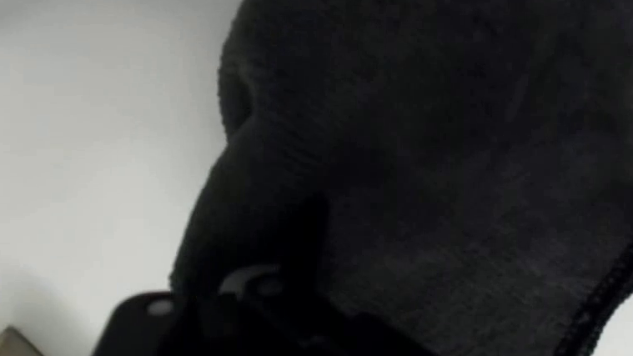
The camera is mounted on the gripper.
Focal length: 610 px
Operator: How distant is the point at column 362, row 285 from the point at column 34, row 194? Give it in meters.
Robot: approx 0.102 meters
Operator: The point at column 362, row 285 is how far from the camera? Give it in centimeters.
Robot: It's about 15.5 centimeters away.
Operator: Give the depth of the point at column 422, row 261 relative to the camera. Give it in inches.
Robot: 6.3 inches.
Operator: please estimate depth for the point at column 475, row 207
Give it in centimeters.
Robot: 16.3 centimeters from the camera.
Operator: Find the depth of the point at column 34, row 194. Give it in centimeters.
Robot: I'd estimate 18.8 centimeters.
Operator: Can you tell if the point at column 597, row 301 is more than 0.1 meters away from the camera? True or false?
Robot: True.
